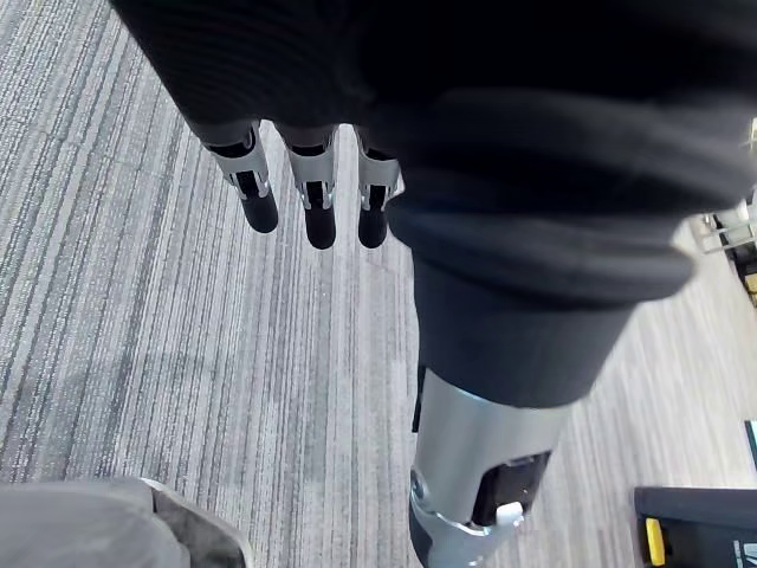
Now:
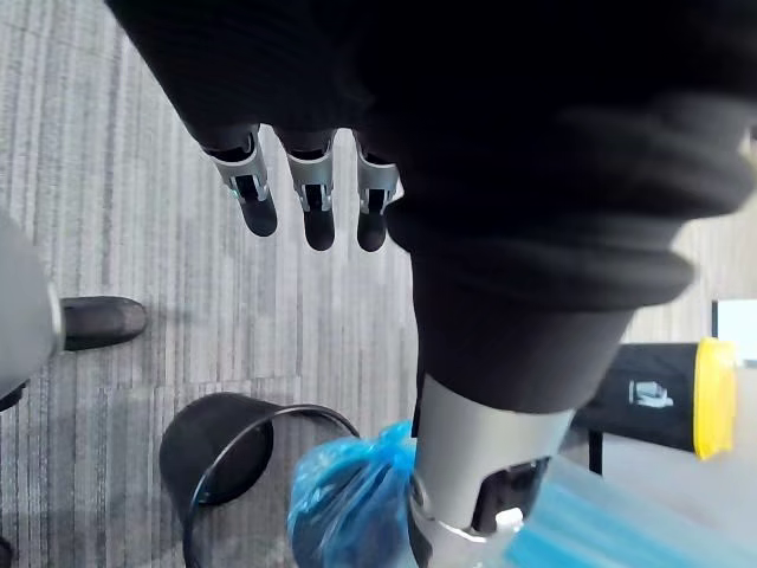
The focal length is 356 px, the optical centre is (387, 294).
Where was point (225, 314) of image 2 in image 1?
[267, 491]
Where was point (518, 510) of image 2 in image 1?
on the gripper
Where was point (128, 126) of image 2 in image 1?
[172, 243]
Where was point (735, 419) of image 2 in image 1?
out of view
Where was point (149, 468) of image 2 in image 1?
out of view
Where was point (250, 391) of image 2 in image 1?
out of view
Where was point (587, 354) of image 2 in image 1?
on the gripper
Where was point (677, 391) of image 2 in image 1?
out of view
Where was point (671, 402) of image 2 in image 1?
out of view
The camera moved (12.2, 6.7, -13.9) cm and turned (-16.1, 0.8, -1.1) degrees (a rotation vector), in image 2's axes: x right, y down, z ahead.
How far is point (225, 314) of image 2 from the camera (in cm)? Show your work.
In image 1: (267, 491)
Lens distortion: small
Corrected for the turn = (267, 491) rotated by (16.1, -0.8, 1.1) degrees = (271, 374)
Shift in y = 374 - 314 = 60 px
Pixels from centre = 374 - 294 = 80 px
Depth = (focal length * move down - pixels from centre * move ahead) / shift = (356 * 6.7 - 80 * (-13.9)) / 60 = (2385.2 - (-1112)) / 60 = 3497.2 / 60 = 58.3 cm
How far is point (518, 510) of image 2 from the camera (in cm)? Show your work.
In image 1: it moves with the camera, so can't triangulate
Depth ≈ 6.8 cm
